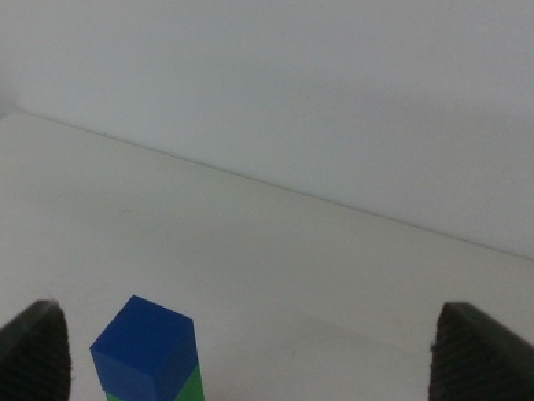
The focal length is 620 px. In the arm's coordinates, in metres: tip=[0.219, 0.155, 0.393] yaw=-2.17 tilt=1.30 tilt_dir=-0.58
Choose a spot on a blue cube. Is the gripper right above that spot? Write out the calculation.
Blue cube: at (140, 345)
Going straight down, the gripper lands: below the picture
Error right in the picture ≈ -0.068 m
Error up in the picture ≈ 0.175 m
Picture right, in the arm's axes = (cos(yaw), sin(yaw)) = (cos(-2.17), sin(-2.17)) = (-0.564, -0.826)
Picture up, in the arm's axes = (-sin(yaw), cos(yaw)) = (0.826, -0.564)
Move = error right × picture right + error up × picture up = -0.068 × (-0.564, -0.826) + 0.175 × (0.826, -0.564) = (0.183, -0.043) m
Target = tip + move = (0.219, 0.155) + (0.183, -0.043) = (0.402, 0.112) m
Length of the move = √(0.183² + (-0.043)²) = 0.188 m
Lined up (within 0.02 m)? 0.188 ≥ 0.02, so no
